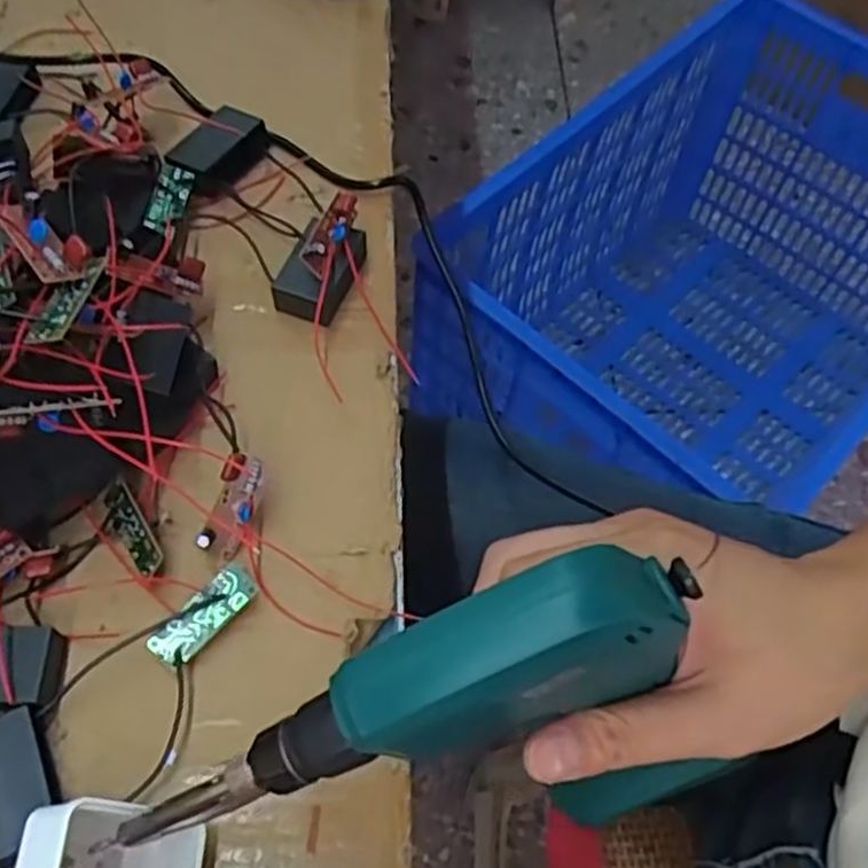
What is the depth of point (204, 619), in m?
0.33
